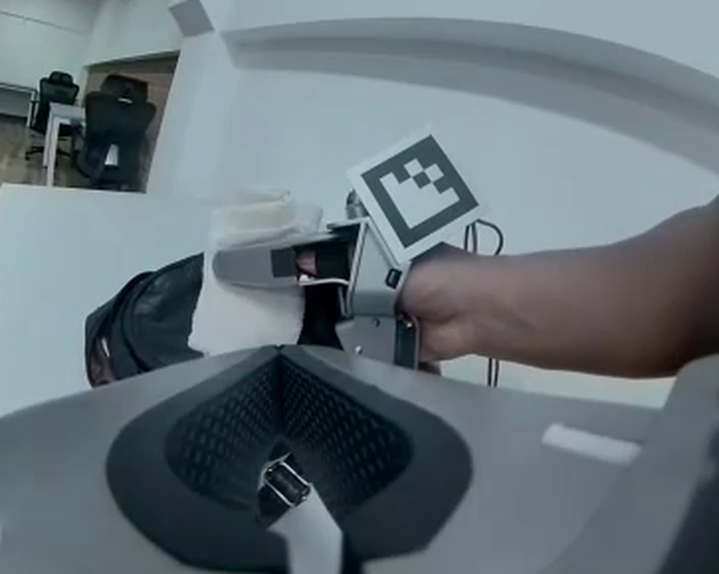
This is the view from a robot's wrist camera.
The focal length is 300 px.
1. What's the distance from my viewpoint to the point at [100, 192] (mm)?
552 millimeters
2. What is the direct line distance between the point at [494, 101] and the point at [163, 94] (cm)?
226.6 centimeters
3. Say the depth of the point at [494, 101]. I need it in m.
0.773 meters
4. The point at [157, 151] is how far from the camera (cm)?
139.9 centimeters
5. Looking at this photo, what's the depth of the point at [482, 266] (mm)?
186 millimeters
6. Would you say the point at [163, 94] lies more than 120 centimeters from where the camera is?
yes
